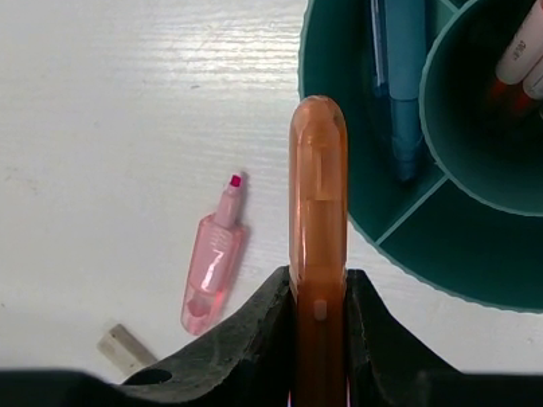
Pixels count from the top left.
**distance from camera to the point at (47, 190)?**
about 36.7 centimetres

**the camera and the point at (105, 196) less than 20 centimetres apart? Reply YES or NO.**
NO

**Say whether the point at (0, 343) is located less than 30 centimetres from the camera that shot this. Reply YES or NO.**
NO

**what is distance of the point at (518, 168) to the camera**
about 16.3 centimetres

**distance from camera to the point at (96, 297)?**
about 38.4 centimetres

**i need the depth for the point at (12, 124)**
about 36.0 centimetres

